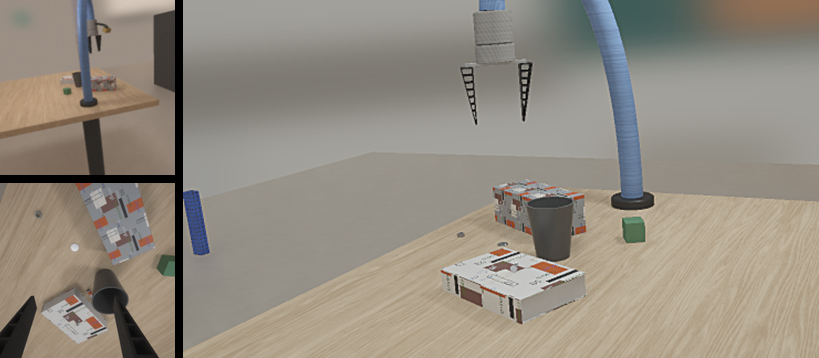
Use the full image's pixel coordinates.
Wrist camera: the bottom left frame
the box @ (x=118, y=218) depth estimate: 10 inches
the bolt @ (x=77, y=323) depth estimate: 17 inches
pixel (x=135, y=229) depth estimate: 10 inches
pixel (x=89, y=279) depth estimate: 16 inches
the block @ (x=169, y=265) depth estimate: 13 inches
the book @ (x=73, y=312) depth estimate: 16 inches
